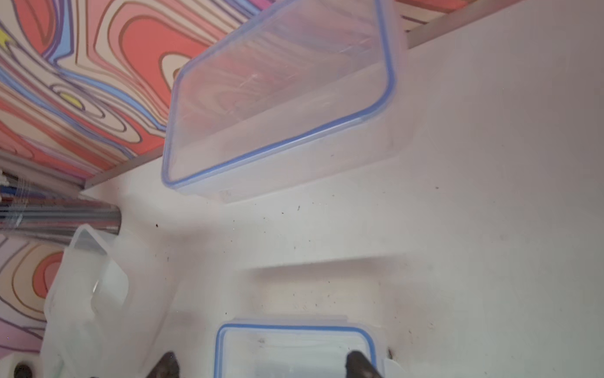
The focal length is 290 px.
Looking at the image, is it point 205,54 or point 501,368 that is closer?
point 501,368

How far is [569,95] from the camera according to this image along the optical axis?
0.776ft

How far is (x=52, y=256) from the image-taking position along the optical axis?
1.791 feet

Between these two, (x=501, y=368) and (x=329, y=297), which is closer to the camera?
(x=501, y=368)

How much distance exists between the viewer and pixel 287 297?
0.278 meters

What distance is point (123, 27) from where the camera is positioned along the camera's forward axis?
0.312m

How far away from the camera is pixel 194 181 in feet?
0.883

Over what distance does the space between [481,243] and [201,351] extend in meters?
0.281

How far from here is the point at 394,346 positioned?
0.747ft

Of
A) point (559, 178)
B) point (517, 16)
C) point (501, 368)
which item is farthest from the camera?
point (517, 16)

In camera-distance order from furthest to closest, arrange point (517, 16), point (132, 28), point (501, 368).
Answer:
point (132, 28), point (517, 16), point (501, 368)

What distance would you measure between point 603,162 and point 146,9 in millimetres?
398

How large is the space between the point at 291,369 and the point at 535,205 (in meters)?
0.219

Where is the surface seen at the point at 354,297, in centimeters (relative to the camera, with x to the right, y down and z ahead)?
(4.2, 8.6, 25.2)

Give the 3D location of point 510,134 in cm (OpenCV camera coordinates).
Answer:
(15.2, -3.7, 24.4)

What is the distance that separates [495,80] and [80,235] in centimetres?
51.1

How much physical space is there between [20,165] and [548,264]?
2.551 ft

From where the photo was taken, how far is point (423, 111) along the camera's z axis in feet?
0.919

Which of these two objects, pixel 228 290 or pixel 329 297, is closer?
pixel 329 297

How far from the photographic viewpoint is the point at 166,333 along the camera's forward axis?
0.334 m

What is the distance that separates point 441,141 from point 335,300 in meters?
0.153

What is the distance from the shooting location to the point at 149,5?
29.4 cm

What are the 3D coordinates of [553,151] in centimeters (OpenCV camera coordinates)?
(17.0, -2.3, 22.9)
